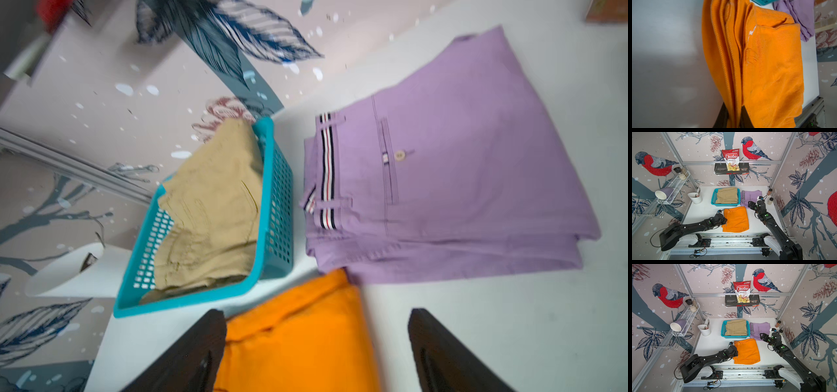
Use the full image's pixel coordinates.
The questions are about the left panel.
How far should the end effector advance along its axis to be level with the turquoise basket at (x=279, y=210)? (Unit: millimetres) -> around 211 mm
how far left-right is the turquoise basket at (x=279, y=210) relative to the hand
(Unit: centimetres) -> left: 5.2 cm
